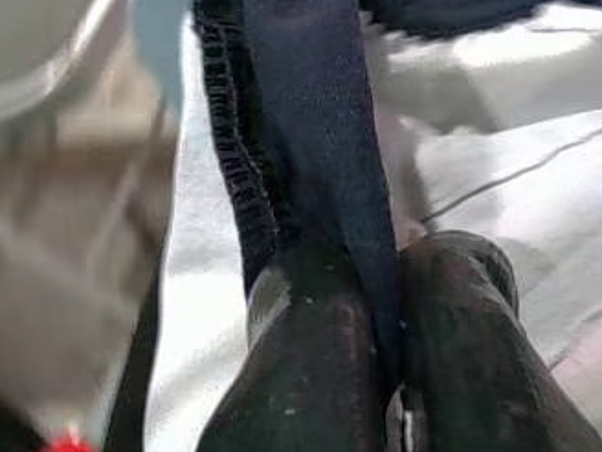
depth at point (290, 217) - 10.0 centimeters.
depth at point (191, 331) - 12.3 centimeters.
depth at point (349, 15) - 10.0 centimeters.
